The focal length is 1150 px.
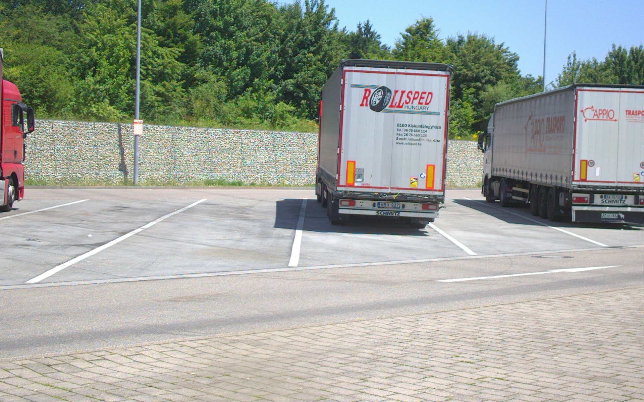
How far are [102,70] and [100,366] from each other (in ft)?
148

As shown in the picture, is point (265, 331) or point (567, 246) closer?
point (265, 331)

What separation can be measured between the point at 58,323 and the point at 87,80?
4042 cm

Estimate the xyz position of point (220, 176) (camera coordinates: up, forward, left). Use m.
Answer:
(0.94, 51.49, 4.45)

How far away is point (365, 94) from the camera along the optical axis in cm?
2653

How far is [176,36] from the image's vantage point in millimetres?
55053

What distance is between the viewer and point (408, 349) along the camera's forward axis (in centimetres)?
922

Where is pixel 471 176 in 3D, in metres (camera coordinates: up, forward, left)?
(1.13, 64.39, -8.51)

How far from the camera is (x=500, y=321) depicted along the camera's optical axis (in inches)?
433

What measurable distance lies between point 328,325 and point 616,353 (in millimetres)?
3119

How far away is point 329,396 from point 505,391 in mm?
1258

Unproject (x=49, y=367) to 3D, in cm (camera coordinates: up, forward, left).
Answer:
(-115, 781, 184)

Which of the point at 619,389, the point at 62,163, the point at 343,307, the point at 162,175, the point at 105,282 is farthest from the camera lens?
the point at 162,175

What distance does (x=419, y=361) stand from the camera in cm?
863

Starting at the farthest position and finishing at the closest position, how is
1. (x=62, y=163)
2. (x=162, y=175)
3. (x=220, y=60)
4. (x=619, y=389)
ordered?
(x=220, y=60) > (x=162, y=175) > (x=62, y=163) > (x=619, y=389)

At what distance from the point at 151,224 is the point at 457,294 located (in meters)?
13.5

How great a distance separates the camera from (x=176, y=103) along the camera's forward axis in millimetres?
53498

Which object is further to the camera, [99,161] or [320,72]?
[320,72]

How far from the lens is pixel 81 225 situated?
84.1 feet

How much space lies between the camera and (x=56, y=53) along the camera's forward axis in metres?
49.6

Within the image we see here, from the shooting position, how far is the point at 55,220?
87.6 feet

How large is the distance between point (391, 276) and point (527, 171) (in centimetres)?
2376

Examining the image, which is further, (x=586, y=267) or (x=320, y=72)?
(x=320, y=72)
